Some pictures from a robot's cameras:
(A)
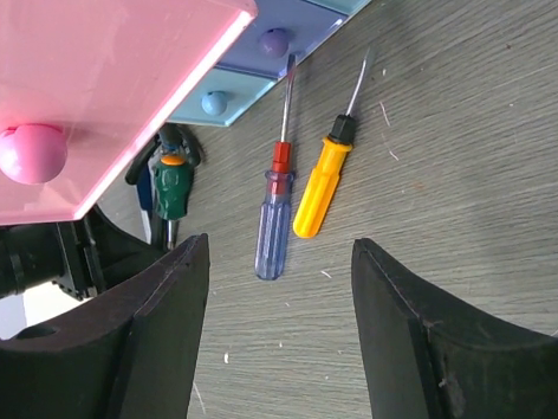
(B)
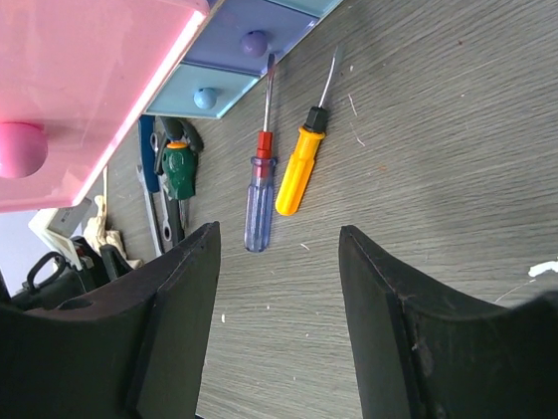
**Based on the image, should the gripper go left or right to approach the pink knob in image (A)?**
left

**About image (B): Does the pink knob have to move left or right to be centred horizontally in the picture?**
right

